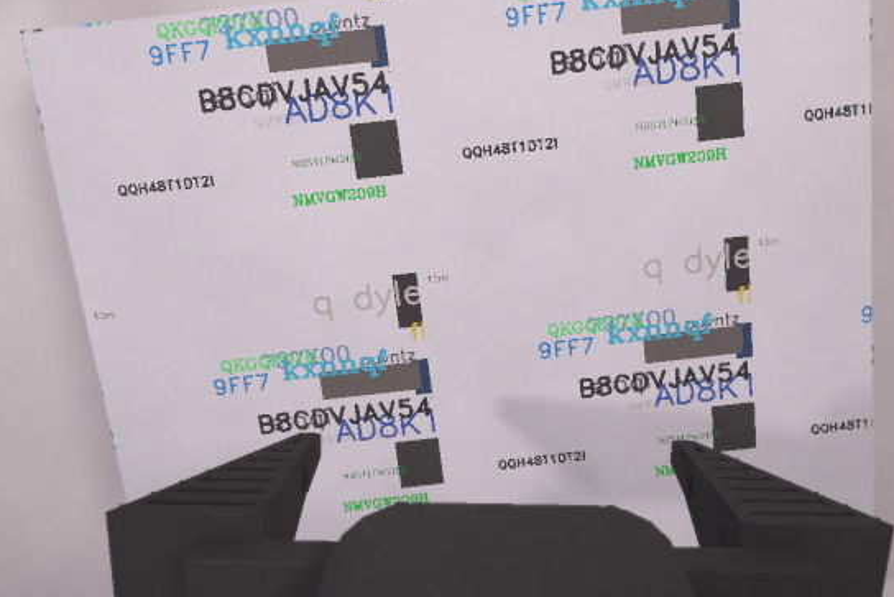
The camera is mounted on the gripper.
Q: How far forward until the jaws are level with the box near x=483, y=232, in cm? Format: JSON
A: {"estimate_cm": 4.3}
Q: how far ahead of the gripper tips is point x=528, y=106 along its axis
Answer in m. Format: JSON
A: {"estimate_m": 0.045}
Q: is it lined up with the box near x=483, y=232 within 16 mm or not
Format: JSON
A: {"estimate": false}
